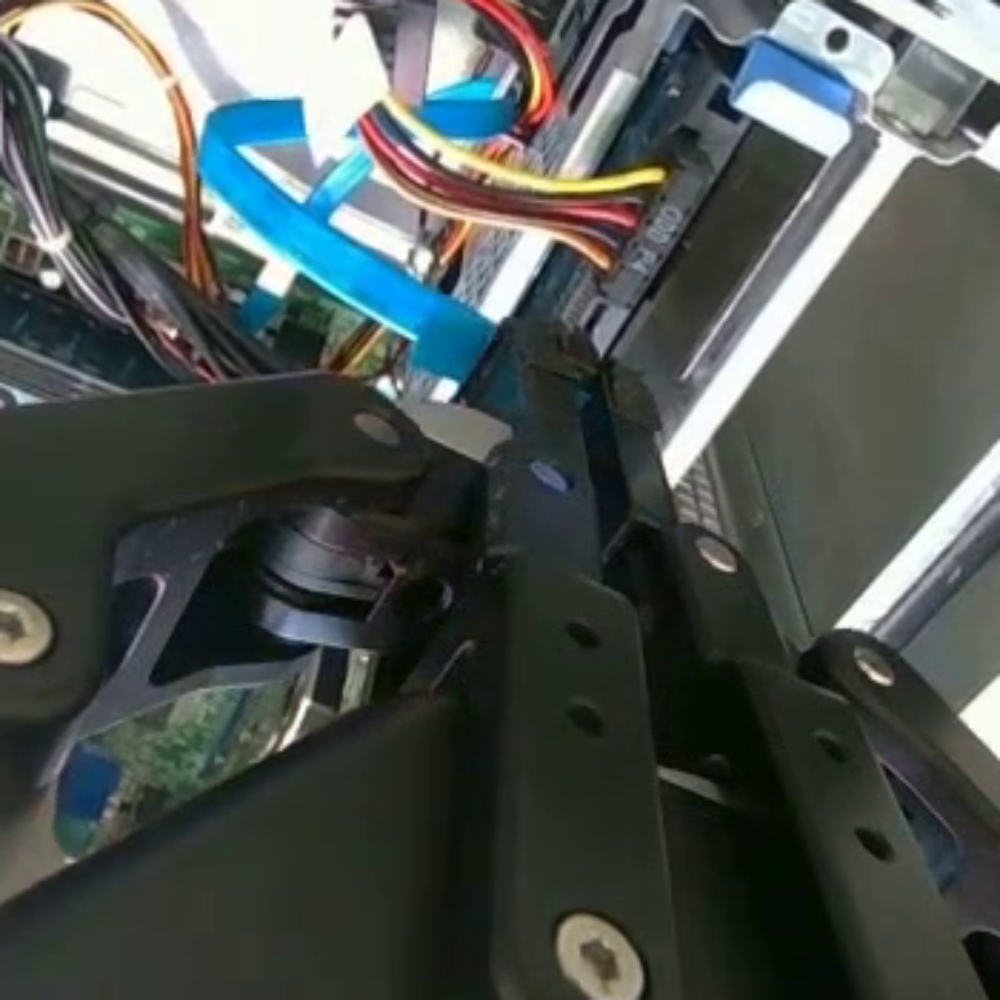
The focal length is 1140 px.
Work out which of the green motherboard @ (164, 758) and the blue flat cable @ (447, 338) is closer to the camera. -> blue flat cable
